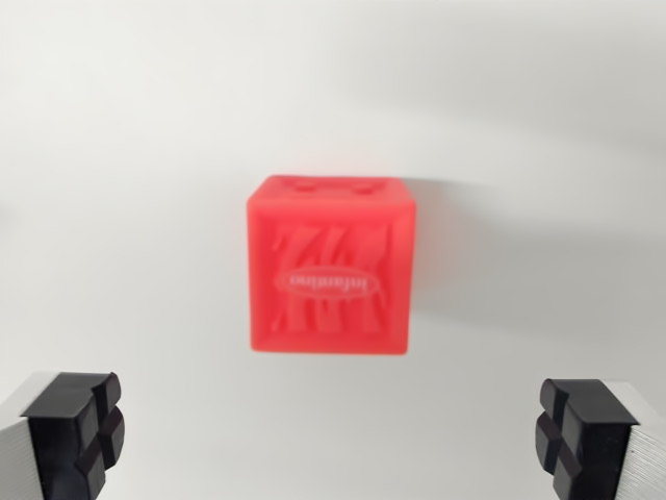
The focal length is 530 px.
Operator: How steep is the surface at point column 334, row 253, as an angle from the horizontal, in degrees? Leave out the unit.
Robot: 5
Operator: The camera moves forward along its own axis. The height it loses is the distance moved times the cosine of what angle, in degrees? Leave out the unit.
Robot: 16
